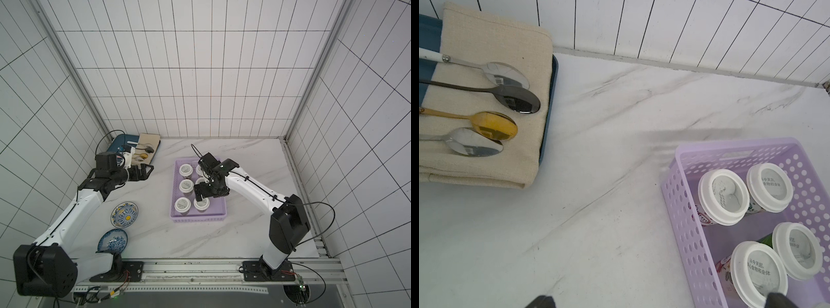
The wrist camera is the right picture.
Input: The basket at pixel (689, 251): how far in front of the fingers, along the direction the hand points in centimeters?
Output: 15.4 cm
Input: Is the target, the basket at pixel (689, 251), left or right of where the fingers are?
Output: right
